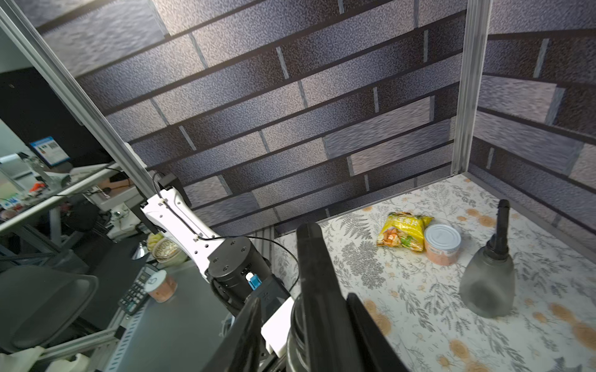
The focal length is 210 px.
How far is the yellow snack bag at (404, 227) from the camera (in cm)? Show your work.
Physical span ~ 9.5 cm
Opposite edges: (401, 246), (408, 212)
Span in pixels = sqrt((408 - 401)**2 + (246 - 212)**2) = 35 px
Depth = focal length * physical span / span in pixels = 210 * 9.5 / 35 = 57.0 cm
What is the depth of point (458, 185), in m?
0.692
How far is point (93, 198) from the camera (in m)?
0.690
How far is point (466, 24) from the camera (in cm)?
55.1
